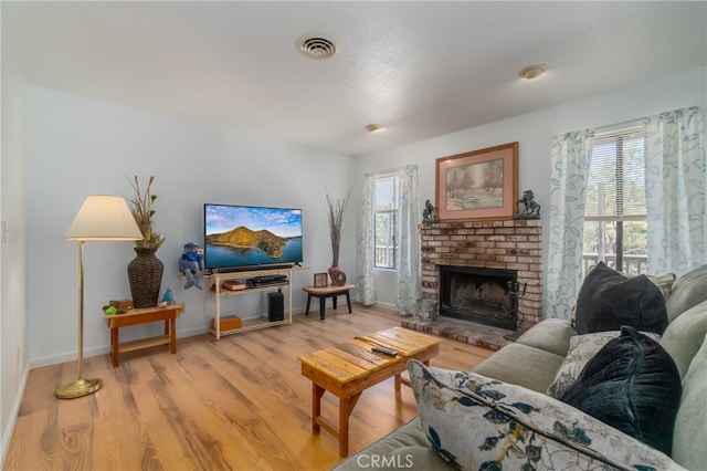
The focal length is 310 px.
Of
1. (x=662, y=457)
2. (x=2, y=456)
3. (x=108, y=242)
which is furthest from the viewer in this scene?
(x=108, y=242)

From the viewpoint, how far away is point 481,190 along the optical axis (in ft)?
12.3

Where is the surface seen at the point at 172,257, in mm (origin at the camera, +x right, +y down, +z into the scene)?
(-2023, 241, 3477)

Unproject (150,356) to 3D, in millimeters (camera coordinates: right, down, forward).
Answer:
(-1942, 1159, 2975)

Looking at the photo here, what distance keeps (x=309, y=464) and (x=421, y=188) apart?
3605 mm

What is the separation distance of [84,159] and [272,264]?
2.17 meters

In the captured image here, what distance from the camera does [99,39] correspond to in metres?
2.07

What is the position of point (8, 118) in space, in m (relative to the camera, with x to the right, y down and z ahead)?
(-2.17, -0.73, 1.95)

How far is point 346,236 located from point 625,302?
4.01 meters

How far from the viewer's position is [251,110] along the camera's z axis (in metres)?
3.24

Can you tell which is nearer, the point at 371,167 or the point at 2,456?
the point at 2,456

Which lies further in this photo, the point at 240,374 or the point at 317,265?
the point at 317,265

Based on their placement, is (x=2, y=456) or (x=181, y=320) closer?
(x=2, y=456)

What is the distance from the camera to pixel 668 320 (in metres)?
1.49

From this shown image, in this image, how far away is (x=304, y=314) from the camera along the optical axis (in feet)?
14.9

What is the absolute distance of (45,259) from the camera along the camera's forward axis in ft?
9.17

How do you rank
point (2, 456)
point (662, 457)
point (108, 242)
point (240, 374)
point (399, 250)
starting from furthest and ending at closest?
point (399, 250) → point (108, 242) → point (240, 374) → point (2, 456) → point (662, 457)

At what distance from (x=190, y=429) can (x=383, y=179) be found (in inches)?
160

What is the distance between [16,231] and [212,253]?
158 cm

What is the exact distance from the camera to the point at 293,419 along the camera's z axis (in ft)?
6.52

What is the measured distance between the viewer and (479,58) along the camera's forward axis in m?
2.30

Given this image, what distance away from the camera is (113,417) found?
201 centimetres

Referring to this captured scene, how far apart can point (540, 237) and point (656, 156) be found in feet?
3.68
